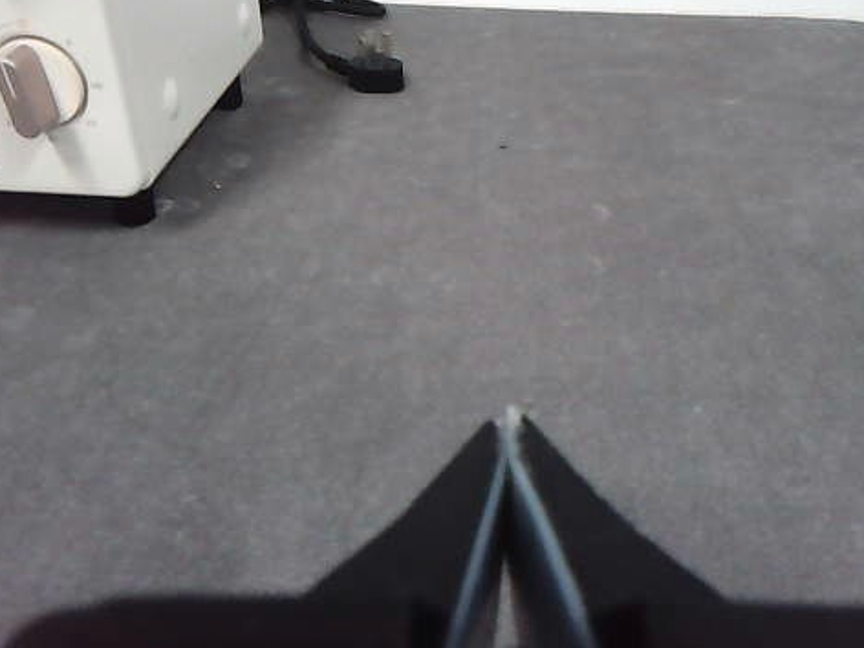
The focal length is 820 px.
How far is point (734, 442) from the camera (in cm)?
29.7
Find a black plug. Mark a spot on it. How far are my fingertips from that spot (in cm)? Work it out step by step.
Where the fingertips would meet: pixel (513, 438), depth: about 13.4 cm
Black plug: pixel (376, 70), depth: about 54.2 cm
Ahead = object depth - fingertip depth = 54.2 - 13.4 = 40.8 cm
Right of the fingertips: about -9.1 cm
Down from the fingertips: about -16.3 cm
Distance = sqrt(ahead^2 + right^2 + down^2) = sqrt(40.8^2 + (-9.1)^2 + (-16.3)^2) = 44.9 cm
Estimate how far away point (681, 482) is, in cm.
28.0
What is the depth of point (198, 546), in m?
0.247
